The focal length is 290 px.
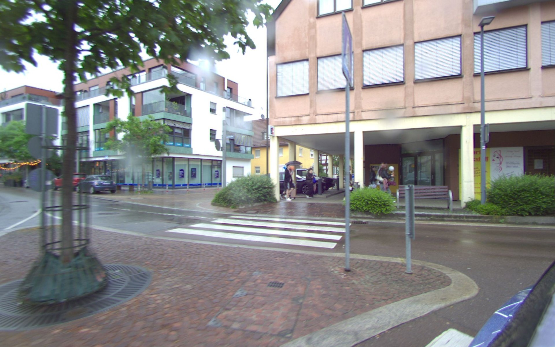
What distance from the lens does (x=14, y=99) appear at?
35578 mm

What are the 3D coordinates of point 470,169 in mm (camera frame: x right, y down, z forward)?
(7335, -29, 10715)

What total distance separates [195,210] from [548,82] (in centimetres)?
1363

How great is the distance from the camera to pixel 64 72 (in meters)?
3.51

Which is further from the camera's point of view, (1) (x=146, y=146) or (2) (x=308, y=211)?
(1) (x=146, y=146)

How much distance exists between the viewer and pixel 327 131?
12796mm

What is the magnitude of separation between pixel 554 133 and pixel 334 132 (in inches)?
353

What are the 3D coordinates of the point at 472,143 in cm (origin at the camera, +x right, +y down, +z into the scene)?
(739, -96, 1068)

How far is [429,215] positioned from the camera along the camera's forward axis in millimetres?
9343

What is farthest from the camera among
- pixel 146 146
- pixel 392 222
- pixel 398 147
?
pixel 146 146

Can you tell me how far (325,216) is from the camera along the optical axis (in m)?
10.0

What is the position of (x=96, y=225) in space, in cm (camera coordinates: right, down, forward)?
(-471, 142, 762)

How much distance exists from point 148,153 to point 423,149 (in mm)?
20361

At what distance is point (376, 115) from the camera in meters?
12.0

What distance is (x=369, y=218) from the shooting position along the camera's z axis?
382 inches

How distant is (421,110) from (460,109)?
1305 millimetres

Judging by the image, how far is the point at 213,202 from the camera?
1363 centimetres

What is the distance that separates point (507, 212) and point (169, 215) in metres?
11.1

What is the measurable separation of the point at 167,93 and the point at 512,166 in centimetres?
1444

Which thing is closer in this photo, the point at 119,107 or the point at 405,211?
the point at 405,211

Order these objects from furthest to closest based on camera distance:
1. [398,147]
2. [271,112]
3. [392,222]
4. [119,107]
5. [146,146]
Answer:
[119,107] → [146,146] → [398,147] → [271,112] → [392,222]

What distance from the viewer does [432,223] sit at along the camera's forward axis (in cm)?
892

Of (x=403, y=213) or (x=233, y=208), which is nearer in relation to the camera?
(x=403, y=213)
